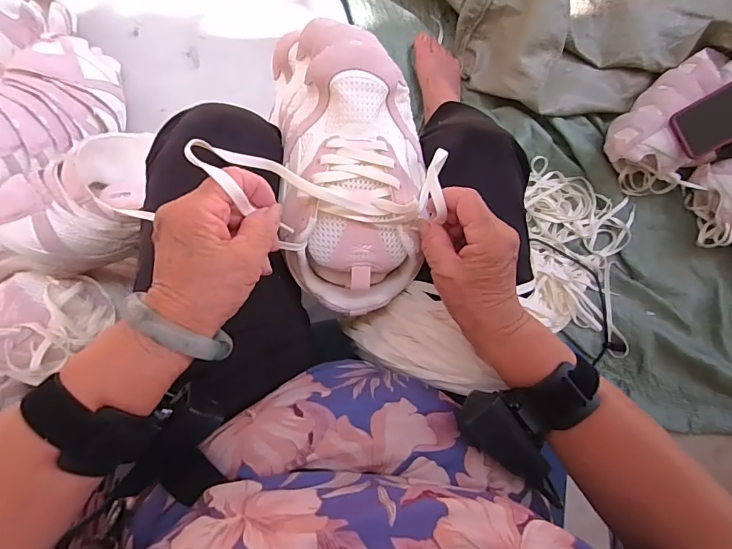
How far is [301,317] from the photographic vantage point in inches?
16.72

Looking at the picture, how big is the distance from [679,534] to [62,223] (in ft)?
1.837

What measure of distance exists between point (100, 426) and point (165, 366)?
0.136ft

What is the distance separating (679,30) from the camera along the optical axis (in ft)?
2.244

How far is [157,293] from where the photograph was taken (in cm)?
25.7

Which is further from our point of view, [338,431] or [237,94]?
[237,94]

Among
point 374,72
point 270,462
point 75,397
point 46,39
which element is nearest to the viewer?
point 75,397

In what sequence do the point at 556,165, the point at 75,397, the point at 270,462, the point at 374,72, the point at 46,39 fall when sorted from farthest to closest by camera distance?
the point at 556,165, the point at 46,39, the point at 374,72, the point at 270,462, the point at 75,397

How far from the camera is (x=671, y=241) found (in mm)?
801

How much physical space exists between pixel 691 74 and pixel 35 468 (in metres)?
0.911

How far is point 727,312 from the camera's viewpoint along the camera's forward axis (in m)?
0.784

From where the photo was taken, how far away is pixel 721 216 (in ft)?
2.300

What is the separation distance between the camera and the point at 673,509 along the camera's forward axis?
0.856 ft

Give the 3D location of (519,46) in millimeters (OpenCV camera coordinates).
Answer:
(247, -363, 659)

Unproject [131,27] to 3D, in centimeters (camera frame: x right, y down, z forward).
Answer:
(-38.0, -40.7, 73.7)

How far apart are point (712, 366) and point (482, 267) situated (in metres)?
0.719

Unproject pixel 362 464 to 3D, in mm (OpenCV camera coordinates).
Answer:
(-1, 125, 294)

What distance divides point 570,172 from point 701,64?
0.257 meters

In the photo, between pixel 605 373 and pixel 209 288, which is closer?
pixel 209 288

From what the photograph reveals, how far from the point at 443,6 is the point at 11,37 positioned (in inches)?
25.72

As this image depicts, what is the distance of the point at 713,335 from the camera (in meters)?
0.789

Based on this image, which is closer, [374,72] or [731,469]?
[374,72]

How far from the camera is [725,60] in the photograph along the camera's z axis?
0.699 meters
